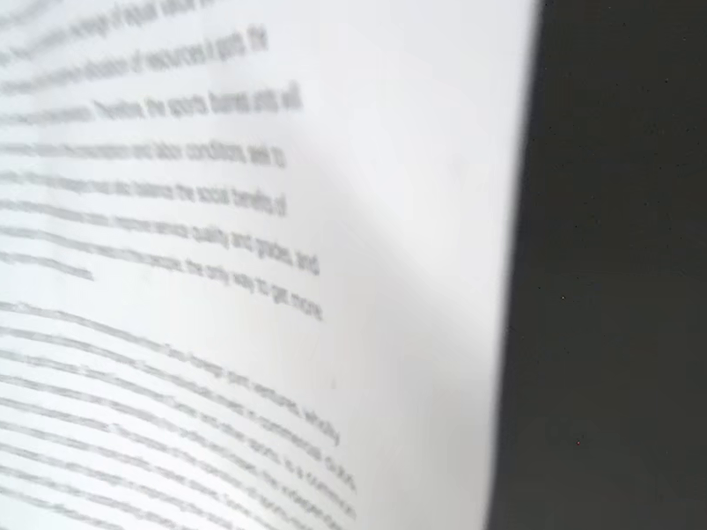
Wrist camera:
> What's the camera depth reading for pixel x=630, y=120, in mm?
185
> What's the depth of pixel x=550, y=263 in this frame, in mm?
187
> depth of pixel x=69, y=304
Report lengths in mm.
164
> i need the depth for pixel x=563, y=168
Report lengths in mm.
186
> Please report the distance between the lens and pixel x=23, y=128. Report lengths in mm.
176
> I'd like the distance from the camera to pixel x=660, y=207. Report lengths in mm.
184
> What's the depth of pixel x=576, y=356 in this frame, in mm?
186
